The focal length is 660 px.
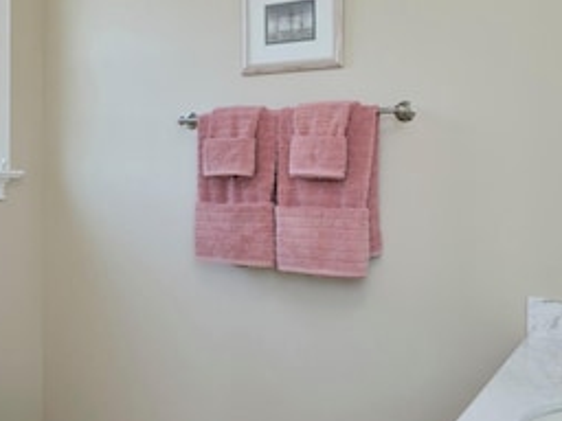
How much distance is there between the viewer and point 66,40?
8.33 feet

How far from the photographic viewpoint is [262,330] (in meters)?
2.20

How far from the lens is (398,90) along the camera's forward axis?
196 centimetres

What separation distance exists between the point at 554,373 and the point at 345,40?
1.06 metres

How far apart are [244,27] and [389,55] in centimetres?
49

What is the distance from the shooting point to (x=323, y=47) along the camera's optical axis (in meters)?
2.04

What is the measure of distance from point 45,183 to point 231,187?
0.95m

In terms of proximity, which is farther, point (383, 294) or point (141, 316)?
point (141, 316)

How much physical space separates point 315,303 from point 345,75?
2.32 feet

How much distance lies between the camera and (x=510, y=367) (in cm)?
154

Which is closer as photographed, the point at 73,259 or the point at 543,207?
the point at 543,207

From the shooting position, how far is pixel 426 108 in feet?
6.34

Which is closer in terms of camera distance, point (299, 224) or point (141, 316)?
point (299, 224)

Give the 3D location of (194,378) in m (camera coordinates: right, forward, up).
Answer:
(-0.31, 2.33, -0.58)

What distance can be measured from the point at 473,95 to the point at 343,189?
428mm

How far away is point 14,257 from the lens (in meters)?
2.50

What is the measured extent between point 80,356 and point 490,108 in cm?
175

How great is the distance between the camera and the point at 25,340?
257 centimetres

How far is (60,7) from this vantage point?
254cm

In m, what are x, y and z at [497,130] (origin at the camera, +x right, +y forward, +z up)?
(0.55, 1.85, 0.22)

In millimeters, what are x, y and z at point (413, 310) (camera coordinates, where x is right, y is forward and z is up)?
(359, 1975, -276)
